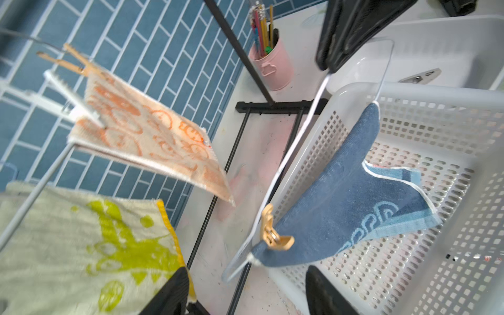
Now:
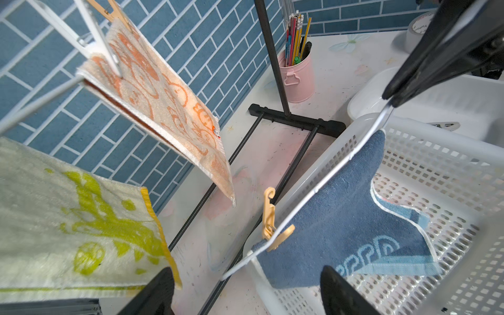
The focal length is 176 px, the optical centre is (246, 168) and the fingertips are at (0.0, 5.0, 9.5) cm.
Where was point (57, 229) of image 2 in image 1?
[84, 273]
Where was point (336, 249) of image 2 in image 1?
[341, 226]
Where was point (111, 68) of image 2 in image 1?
[95, 124]
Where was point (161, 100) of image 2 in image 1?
[146, 133]
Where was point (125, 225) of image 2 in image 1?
[142, 249]
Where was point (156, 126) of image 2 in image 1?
[143, 160]
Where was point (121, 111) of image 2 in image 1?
[110, 159]
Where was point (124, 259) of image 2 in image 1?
[142, 286]
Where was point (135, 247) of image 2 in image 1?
[151, 271]
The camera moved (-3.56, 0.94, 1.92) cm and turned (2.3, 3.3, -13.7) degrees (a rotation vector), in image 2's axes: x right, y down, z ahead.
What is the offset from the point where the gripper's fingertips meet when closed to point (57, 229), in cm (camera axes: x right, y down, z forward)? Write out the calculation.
Match in image 1: (84, 273)
Lens distortion: small, but non-square pixels can throw off triangulation
Depth ≈ 19.2 cm
Right of the camera ≈ -20.7 cm
Down from the camera ≈ 6.2 cm
Offset = (right, down, depth) − fingertips = (-20.7, 6.2, 19.2) − (0.0, 5.0, 9.5) = (-20.7, 1.2, 9.7) cm
Between the fingers? no
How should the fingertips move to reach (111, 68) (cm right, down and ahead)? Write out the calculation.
Match in image 1: (95, 124)
Lens distortion: small, but non-square pixels can throw off triangulation
Depth ≈ 16.1 cm
Right of the camera ≈ -12.3 cm
Down from the camera ≈ -8.6 cm
Offset = (right, down, depth) − fingertips = (-12.3, -8.6, 16.1) − (0.0, 5.0, 9.5) = (-12.3, -13.6, 6.6) cm
Between the fingers? no
